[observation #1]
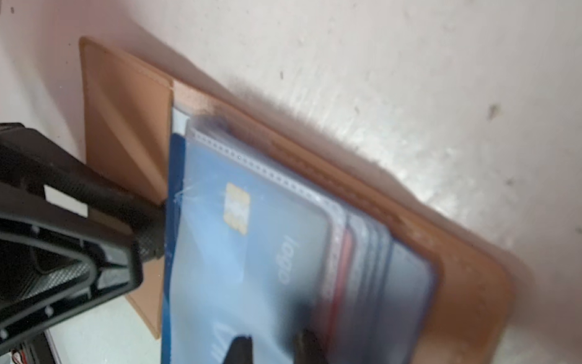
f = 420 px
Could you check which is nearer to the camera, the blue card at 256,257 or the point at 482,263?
point at 482,263

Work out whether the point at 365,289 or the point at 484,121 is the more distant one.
point at 365,289

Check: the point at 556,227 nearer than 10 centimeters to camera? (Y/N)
Y

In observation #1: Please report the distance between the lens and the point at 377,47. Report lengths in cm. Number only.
8.0

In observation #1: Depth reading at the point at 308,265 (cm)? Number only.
10.2

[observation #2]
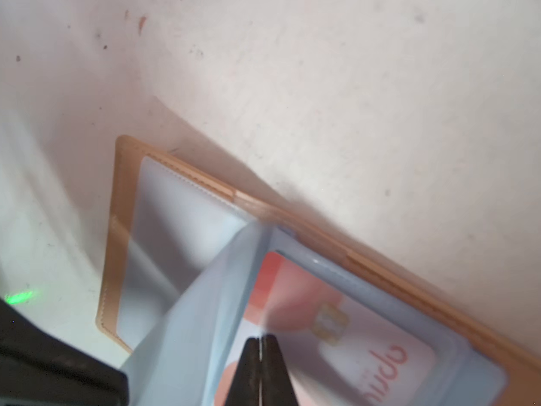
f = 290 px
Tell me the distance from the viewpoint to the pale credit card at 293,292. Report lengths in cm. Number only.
9.5

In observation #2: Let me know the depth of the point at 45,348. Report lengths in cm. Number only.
9.5

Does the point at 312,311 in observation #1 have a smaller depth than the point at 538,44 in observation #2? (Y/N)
N

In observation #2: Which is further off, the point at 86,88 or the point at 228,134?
point at 86,88

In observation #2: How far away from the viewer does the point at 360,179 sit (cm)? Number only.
8.8

